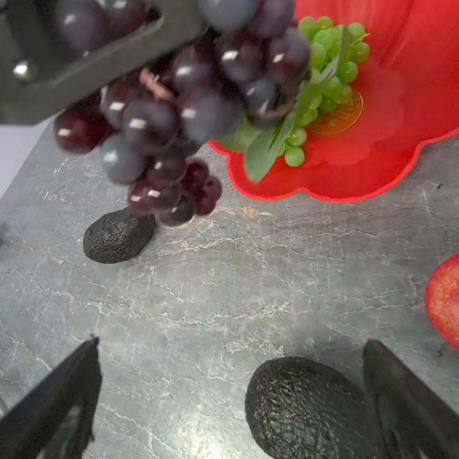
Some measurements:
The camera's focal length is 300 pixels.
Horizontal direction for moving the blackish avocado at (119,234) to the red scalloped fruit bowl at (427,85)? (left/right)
right
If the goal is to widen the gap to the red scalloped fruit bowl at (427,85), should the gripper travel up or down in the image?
down
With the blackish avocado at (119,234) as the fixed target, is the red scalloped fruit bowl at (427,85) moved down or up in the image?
down
